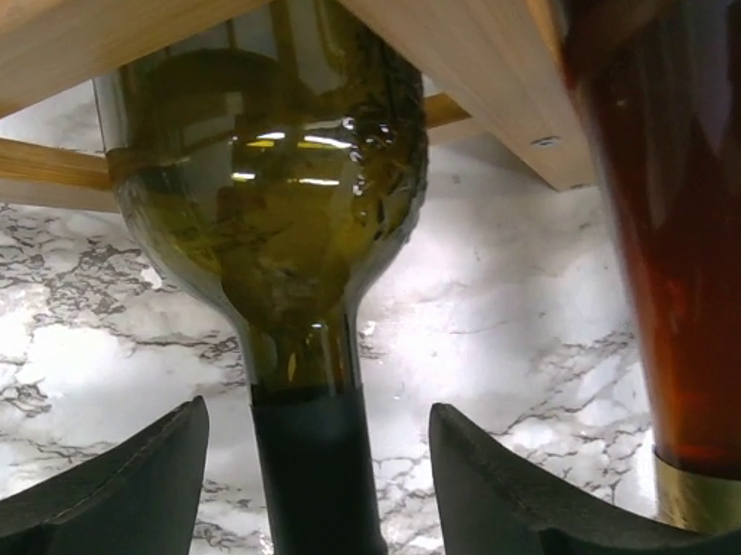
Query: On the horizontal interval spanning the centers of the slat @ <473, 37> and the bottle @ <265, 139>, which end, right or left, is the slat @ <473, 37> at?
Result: right
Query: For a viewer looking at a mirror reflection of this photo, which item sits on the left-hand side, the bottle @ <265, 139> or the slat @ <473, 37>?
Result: the slat
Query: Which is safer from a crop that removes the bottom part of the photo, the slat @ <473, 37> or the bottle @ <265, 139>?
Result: the slat
